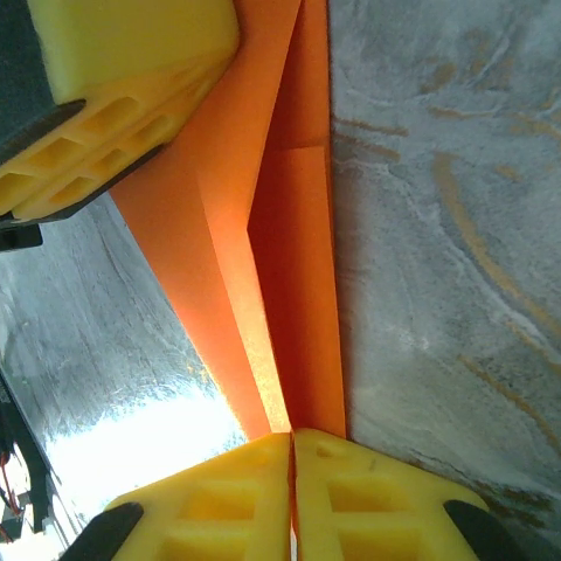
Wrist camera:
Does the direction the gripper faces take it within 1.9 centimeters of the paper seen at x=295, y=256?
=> nope
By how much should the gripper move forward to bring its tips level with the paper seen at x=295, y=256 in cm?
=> The paper seen at x=295, y=256 is 1.3 centimeters ahead.
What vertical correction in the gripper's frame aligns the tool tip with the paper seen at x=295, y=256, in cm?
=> The gripper should go 3.8 centimeters up.
